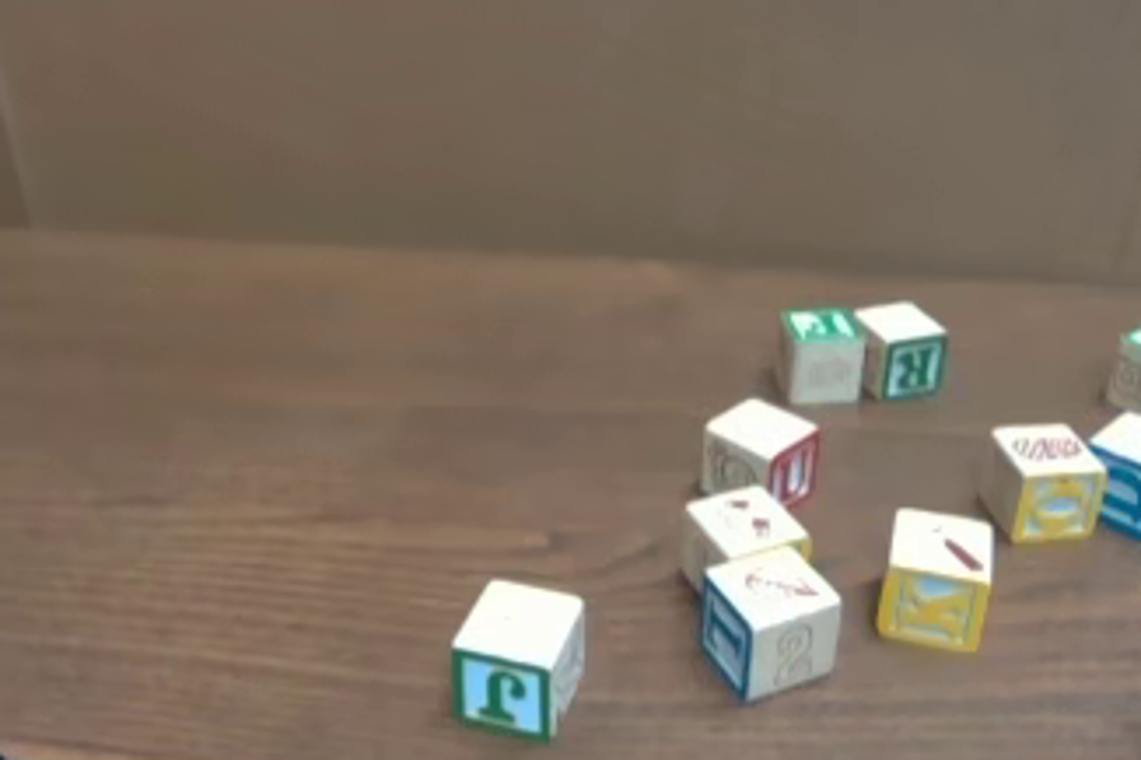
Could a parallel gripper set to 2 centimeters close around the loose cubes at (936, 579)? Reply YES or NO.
NO
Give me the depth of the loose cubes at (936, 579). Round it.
approximately 34 centimeters
